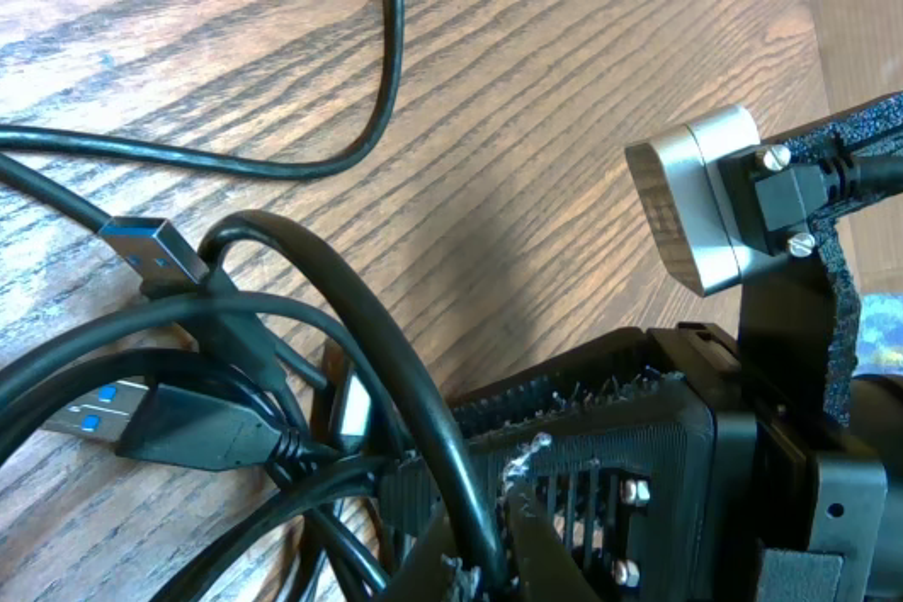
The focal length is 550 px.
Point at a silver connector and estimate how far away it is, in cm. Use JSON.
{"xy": [97, 414], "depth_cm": 10.8}
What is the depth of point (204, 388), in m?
0.118
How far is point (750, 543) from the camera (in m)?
0.116
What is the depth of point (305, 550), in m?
0.147
